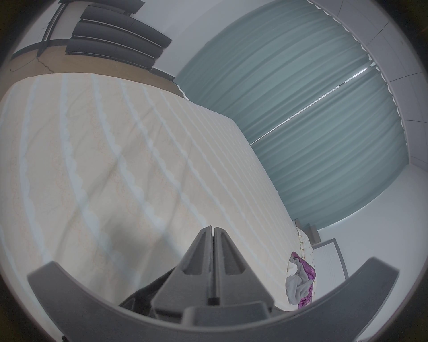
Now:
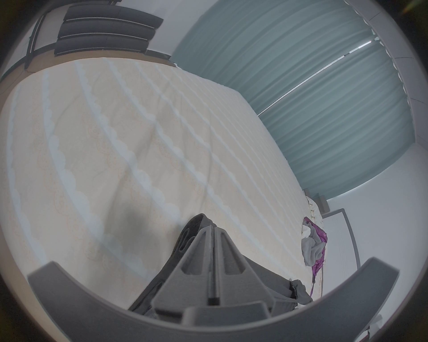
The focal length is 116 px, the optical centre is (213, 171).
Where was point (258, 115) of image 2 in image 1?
[250, 144]
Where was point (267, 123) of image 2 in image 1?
[259, 152]
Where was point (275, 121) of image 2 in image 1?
[268, 151]
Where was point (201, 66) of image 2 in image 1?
[201, 91]
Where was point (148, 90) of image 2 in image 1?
[125, 116]
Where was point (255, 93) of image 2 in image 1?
[249, 123]
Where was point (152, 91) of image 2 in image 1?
[129, 117]
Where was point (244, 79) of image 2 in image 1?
[240, 107]
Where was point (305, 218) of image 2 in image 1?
[292, 253]
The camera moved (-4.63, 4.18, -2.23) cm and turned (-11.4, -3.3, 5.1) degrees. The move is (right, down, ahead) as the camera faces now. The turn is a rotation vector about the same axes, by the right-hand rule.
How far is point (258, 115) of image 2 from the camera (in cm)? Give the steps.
Match in image 1: (250, 144)
Lens distortion: too large to triangulate
Estimated depth ≈ 125.6 cm
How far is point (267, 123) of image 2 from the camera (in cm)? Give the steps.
Match in image 1: (259, 152)
Lens distortion: too large to triangulate
Estimated depth ≈ 125.4 cm
